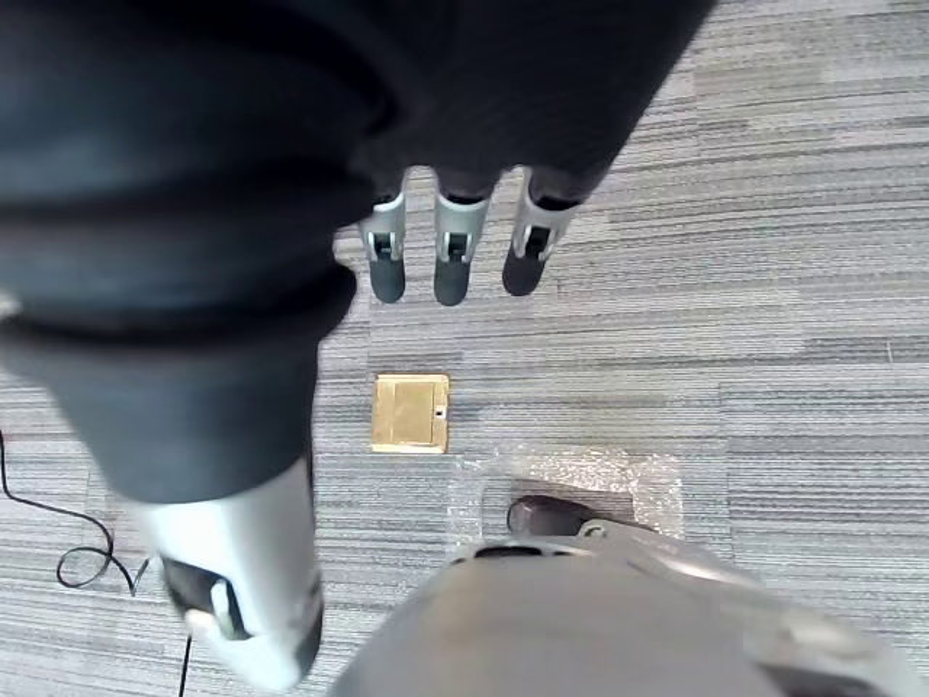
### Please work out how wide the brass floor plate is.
0.111 m

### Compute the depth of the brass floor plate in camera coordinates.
0.621 m

